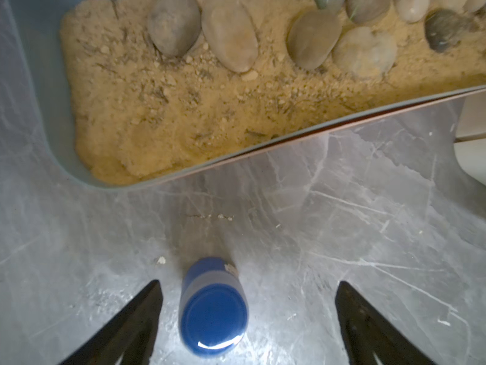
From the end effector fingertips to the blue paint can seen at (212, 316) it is 19 mm.
